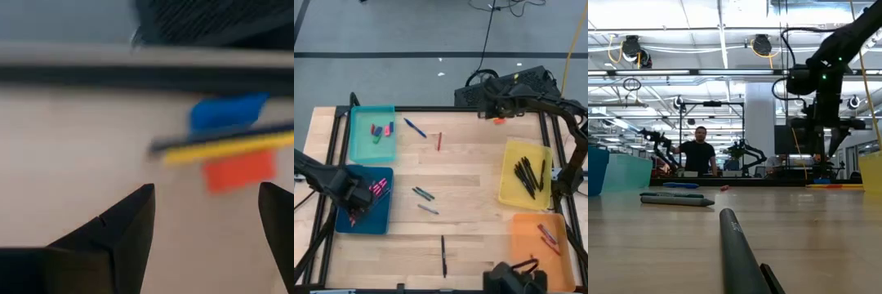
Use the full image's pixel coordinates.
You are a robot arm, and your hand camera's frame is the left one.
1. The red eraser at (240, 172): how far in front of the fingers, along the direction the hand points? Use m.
0.070
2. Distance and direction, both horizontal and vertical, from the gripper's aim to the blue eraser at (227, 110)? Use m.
0.019 right, 0.018 up
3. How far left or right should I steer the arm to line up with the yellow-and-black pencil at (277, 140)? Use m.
0.055 right
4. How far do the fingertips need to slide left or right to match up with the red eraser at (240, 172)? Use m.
0.031 right
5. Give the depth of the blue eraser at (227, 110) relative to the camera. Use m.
0.170
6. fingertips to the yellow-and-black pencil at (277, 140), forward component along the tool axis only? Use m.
0.073
